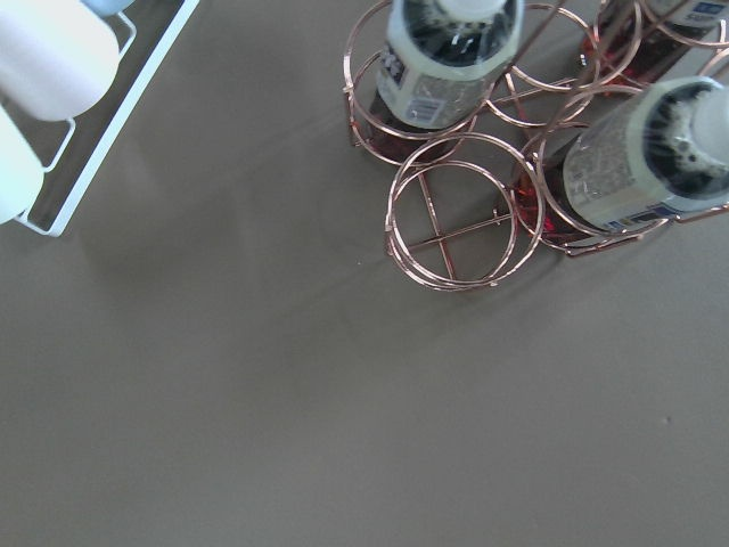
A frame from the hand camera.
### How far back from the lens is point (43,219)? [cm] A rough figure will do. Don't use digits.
Forty centimetres.

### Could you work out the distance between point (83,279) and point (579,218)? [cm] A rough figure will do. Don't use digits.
Thirty-six centimetres.

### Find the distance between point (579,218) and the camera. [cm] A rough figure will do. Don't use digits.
Thirty-one centimetres.

